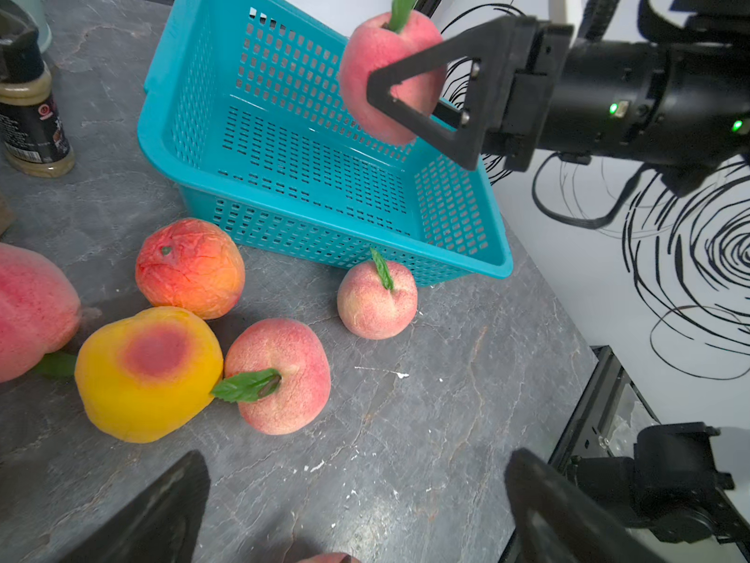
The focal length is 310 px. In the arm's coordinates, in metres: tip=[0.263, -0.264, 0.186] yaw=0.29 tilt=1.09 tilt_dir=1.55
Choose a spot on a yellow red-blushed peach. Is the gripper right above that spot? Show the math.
Yellow red-blushed peach: at (146, 376)
Going straight down, the gripper lands at: (230, 474)
Error right in the picture ≈ -0.067 m
Error up in the picture ≈ 0.042 m
Picture right, in the arm's axes = (cos(yaw), sin(yaw)) = (cos(0.29), sin(0.29)) = (0.958, 0.286)
Picture up, in the arm's axes = (-sin(yaw), cos(yaw)) = (-0.286, 0.958)
Move = error right * picture right + error up * picture up = -0.067 * (0.958, 0.286) + 0.042 * (-0.286, 0.958) = (-0.076, 0.021) m
Target = tip + move = (0.263, -0.264) + (-0.076, 0.021) = (0.187, -0.243) m
Distance to move = sqrt((-0.076)^2 + 0.021^2) = 0.079 m
Lined up (within 0.02 m)? 0.079 >= 0.02, so no
